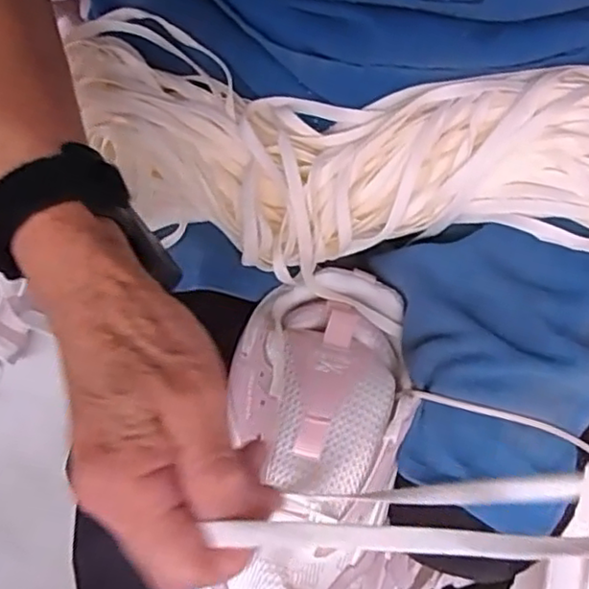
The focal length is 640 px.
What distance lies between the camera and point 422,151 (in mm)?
349

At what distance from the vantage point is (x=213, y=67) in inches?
14.20

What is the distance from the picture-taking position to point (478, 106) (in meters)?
0.340

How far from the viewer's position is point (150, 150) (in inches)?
13.35

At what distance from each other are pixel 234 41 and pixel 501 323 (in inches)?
8.66

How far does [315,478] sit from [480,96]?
22.3 cm

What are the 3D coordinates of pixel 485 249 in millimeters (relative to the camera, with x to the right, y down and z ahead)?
(109, -26, 352)

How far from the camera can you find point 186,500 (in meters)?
0.231

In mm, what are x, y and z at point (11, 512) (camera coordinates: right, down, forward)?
(-319, 246, 789)

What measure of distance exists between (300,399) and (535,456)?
5.27 inches

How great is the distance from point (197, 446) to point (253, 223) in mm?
151

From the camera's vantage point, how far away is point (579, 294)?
361mm

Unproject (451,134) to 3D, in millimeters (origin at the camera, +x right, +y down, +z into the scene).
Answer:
(88, -90, 343)

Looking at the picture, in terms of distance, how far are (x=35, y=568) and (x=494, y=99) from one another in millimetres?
723

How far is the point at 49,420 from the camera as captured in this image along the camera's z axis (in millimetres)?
801

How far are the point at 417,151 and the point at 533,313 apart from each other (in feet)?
0.366

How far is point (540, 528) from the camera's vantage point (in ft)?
1.190

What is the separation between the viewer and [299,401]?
1.173 feet
